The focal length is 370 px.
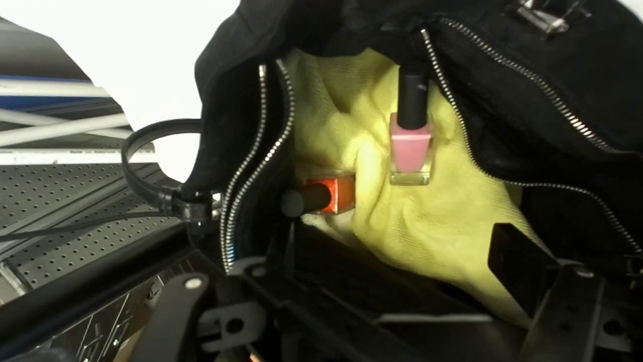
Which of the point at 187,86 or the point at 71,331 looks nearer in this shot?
the point at 187,86

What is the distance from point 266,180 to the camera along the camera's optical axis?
19.2 centimetres

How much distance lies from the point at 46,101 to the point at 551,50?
1.175m

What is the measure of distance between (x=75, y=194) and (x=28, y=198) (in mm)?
84

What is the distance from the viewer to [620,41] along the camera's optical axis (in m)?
0.142

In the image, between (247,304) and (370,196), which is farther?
(370,196)

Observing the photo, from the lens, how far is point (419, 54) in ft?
0.611

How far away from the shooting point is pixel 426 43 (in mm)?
175

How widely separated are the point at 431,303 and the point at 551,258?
0.101 meters

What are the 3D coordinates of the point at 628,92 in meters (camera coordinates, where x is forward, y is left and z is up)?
(0.153, -0.126, 0.038)

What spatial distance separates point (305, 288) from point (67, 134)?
3.489 ft

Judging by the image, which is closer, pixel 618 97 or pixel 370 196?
pixel 618 97

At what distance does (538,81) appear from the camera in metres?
0.169

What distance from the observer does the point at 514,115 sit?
191mm

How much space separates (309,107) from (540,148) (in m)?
0.137

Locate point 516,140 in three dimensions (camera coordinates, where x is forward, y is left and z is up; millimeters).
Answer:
(206, -108, 24)

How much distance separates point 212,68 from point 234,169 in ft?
0.184

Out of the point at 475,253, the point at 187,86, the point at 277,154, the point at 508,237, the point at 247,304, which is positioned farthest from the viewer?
the point at 187,86

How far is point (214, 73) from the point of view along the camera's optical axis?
14.2 cm

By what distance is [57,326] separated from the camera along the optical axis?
0.654 ft

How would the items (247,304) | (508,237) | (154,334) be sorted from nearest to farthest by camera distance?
(154,334)
(247,304)
(508,237)

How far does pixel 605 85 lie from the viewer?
15.5 centimetres

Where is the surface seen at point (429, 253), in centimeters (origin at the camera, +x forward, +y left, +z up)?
(25.2, -7.2, -4.8)
